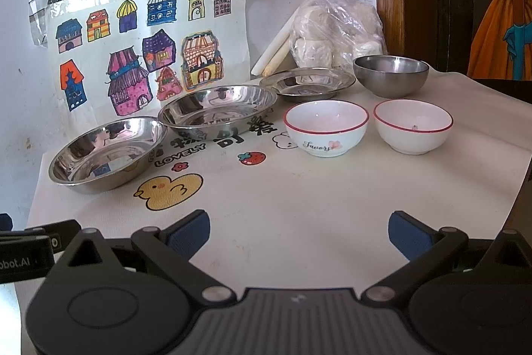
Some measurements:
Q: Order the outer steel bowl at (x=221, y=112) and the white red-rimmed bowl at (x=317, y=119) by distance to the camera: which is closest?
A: the white red-rimmed bowl
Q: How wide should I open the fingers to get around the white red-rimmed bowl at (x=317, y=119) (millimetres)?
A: 78 mm
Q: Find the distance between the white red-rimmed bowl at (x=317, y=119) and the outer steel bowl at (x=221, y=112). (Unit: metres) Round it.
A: 0.16 m
